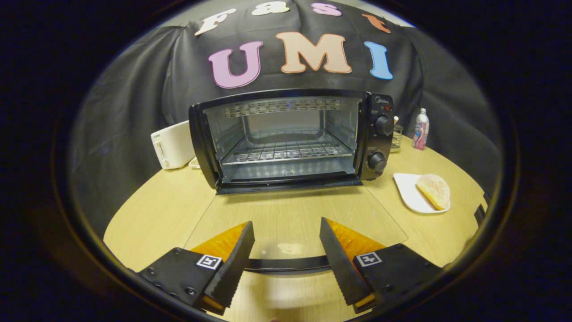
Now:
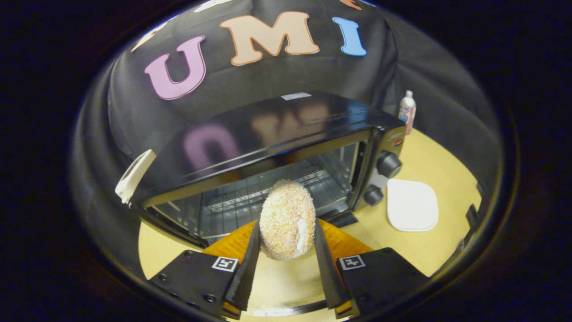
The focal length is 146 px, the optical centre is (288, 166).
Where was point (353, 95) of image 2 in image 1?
hidden
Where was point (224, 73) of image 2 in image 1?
[273, 77]
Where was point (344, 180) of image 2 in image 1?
[351, 141]
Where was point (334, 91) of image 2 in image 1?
hidden
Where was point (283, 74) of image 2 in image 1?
[321, 87]
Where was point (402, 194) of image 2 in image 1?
[407, 180]
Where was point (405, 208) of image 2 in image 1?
[410, 189]
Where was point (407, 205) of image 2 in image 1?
[412, 188]
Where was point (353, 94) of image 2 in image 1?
hidden
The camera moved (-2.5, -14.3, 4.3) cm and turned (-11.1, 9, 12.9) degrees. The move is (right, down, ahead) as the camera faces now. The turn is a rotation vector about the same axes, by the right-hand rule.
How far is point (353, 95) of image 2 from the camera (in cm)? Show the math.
Same point in image 1: hidden, so can't triangulate
Depth by eye ≈ 60.4 cm
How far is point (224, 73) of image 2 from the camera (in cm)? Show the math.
Same point in image 1: (273, 77)
Lens distortion: too large to triangulate
Depth by eye ≈ 39.2 cm
